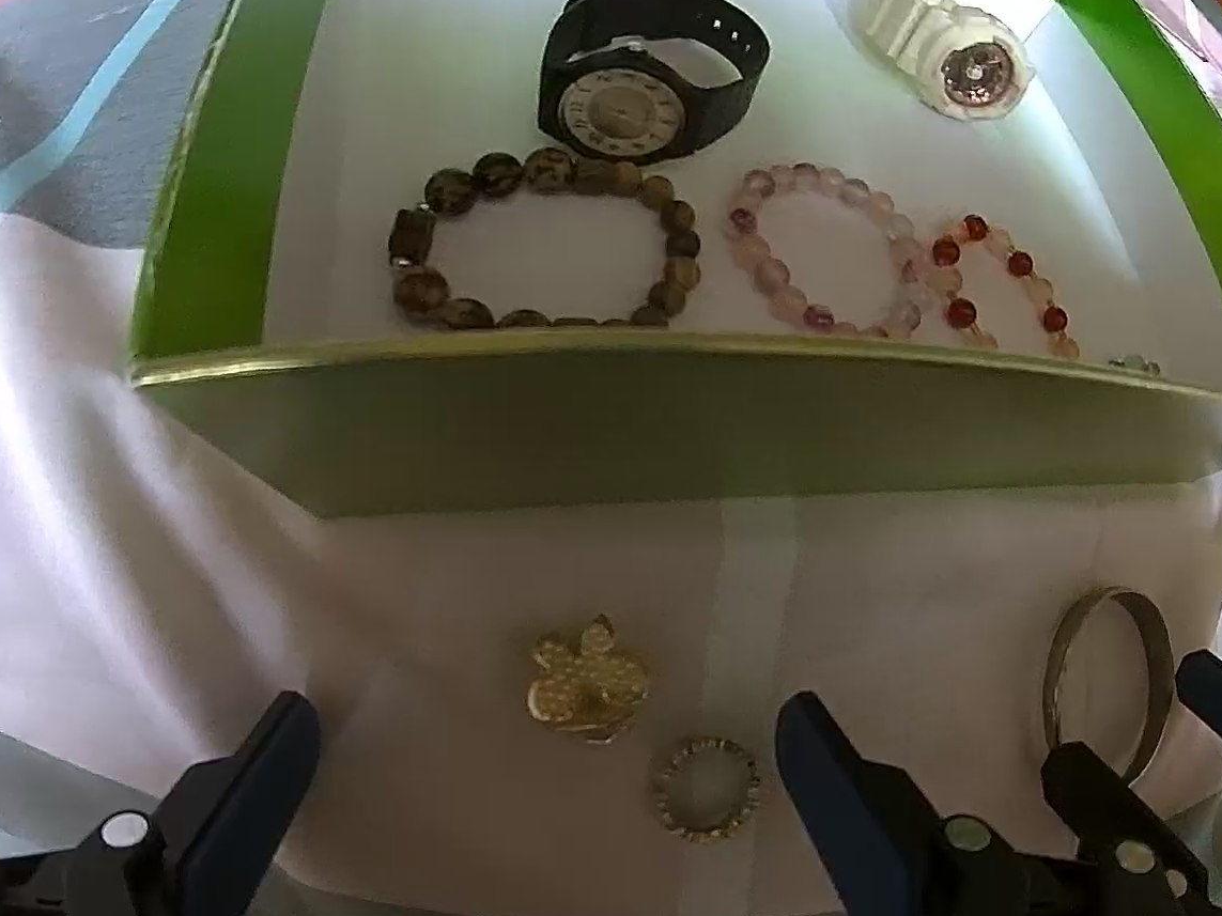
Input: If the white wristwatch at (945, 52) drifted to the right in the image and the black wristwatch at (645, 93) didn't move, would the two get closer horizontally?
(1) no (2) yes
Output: 1
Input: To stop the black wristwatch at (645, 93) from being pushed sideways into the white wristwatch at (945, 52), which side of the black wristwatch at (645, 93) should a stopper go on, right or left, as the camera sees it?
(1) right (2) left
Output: 1
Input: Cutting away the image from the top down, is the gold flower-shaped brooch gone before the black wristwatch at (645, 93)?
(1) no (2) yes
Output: 1
